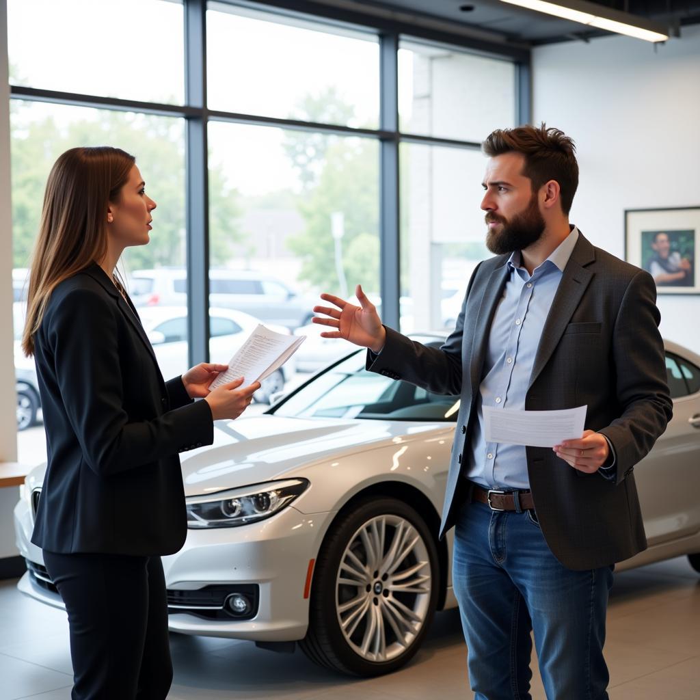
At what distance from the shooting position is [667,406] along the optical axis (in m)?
2.31

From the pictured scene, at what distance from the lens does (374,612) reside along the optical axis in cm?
382

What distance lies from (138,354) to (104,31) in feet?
17.3

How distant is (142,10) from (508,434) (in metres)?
5.63

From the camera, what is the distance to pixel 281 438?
4.11 m

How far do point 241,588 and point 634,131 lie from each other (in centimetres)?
662

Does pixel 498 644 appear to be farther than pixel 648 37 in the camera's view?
No

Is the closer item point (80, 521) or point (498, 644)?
point (80, 521)

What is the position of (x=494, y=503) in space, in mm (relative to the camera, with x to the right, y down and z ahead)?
(330, 350, 2396)

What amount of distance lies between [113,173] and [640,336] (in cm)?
118

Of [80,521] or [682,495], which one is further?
[682,495]

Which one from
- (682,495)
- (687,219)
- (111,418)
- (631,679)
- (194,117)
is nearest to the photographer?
(111,418)

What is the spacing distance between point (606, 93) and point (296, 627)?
22.2ft

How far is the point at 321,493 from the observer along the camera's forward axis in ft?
12.0

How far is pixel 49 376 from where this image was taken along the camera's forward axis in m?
2.11

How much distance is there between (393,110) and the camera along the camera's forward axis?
8.34 meters

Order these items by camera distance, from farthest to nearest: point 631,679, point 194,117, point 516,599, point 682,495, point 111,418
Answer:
point 194,117, point 682,495, point 631,679, point 516,599, point 111,418

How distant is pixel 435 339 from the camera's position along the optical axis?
4691 mm

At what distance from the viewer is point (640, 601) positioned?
4.94 m

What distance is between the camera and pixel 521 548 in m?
2.35

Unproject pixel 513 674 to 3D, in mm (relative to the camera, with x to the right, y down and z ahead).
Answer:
(389, 774, 2506)

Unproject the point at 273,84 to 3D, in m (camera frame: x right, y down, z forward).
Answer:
(-0.58, -2.02, 7.98)

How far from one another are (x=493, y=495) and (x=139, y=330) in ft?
2.88
